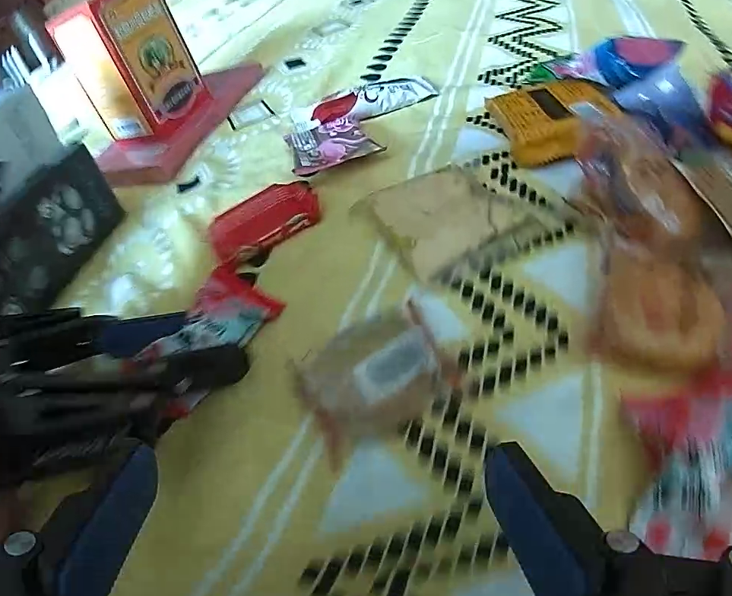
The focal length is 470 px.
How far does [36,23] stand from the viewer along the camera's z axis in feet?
4.140

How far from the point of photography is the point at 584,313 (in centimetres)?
17.6

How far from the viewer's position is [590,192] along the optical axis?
0.201 m

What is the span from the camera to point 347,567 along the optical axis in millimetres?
124

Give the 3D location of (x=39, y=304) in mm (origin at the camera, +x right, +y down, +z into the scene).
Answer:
(-217, 2, 255)

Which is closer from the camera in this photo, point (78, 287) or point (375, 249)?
point (375, 249)

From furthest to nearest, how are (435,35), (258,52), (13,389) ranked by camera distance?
(258,52) > (435,35) > (13,389)

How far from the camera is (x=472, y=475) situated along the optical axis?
0.143 metres

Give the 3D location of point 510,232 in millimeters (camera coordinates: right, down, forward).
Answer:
(69, -31, 212)

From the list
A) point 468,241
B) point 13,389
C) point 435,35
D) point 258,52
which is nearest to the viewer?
point 13,389

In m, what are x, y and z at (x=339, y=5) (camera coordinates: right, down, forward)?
(-0.026, -0.384, 0.524)

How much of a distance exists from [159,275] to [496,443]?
0.206m

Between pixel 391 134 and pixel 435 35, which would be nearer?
pixel 391 134

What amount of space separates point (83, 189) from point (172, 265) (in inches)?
4.14

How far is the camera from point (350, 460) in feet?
0.509

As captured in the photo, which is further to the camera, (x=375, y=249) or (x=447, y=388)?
(x=375, y=249)

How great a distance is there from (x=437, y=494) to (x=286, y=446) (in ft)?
0.192

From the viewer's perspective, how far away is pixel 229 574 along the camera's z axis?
123 millimetres

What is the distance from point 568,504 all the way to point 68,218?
32.5 cm

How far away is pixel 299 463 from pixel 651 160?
0.199 m

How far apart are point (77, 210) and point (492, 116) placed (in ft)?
0.964

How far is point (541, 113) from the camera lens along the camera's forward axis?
0.248 meters

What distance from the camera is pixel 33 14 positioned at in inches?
49.06
